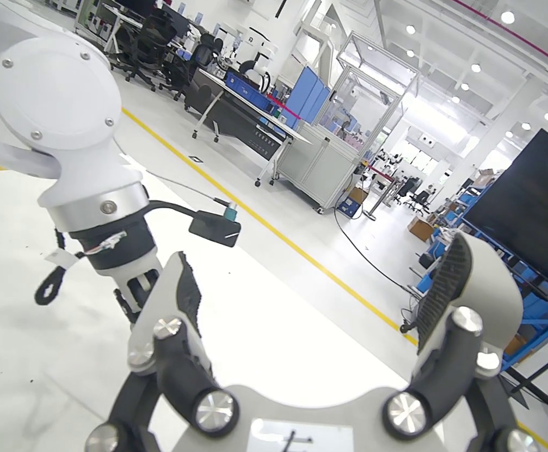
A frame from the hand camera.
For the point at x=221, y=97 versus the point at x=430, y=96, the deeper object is the point at x=430, y=96.
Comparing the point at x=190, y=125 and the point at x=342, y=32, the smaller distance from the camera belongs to the point at x=190, y=125.
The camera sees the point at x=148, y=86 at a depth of 4.17m.
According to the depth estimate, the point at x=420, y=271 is 3.64m from the camera.
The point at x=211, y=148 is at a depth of 3.40m.
